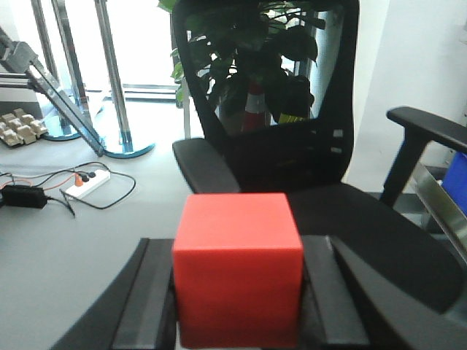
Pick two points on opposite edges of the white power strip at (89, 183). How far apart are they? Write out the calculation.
Physical span ≈ 22.8 cm
Endpoints: (70, 196), (108, 171)
Apparent span = sqrt((108 - 70)^2 + (196 - 171)^2) = 45 px
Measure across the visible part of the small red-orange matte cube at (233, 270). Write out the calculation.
Physical span ≈ 3.4 cm
Endpoints: (174, 271), (303, 269)
Apparent span = sqrt((303 - 174)^2 + (271 - 269)^2) = 129 px
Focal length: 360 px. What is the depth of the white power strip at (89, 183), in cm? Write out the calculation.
Distance from the camera = focal length * physical span / apparent span = 360 * 22.8 / 45 = 182.4 cm
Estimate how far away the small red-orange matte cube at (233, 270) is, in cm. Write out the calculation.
Distance from the camera = focal length * physical span / apparent span = 360 * 3.4 / 129 = 9.5 cm
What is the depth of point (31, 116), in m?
2.221
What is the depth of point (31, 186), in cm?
164.1
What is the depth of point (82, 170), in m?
1.903
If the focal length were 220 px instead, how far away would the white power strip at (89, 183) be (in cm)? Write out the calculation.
Distance from the camera = focal length * physical span / apparent span = 220 * 22.8 / 45 = 111.5 cm
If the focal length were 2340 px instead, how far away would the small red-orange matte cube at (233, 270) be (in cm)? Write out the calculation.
Distance from the camera = focal length * physical span / apparent span = 2340 * 3.4 / 129 = 61.7 cm
